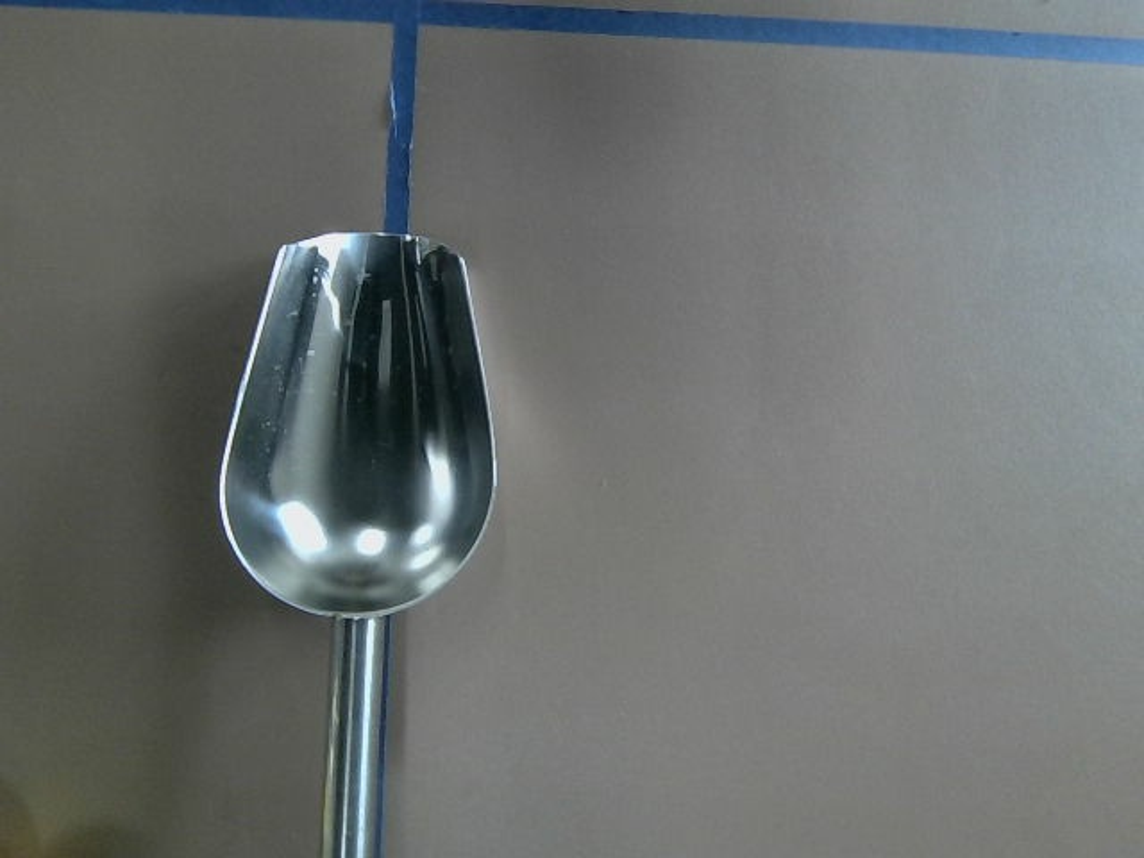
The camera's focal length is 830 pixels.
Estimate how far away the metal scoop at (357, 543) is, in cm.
30.0
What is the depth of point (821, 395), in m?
0.34
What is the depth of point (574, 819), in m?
0.35
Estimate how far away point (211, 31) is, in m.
0.34
